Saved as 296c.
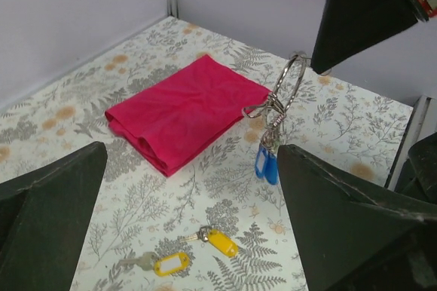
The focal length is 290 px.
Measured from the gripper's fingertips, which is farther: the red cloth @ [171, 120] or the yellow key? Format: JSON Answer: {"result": "red cloth"}
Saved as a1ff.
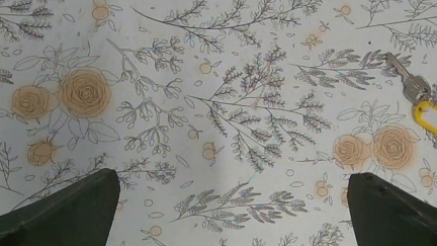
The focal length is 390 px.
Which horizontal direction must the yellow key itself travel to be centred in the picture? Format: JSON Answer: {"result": "left"}
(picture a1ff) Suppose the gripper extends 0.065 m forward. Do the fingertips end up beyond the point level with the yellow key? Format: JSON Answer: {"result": false}
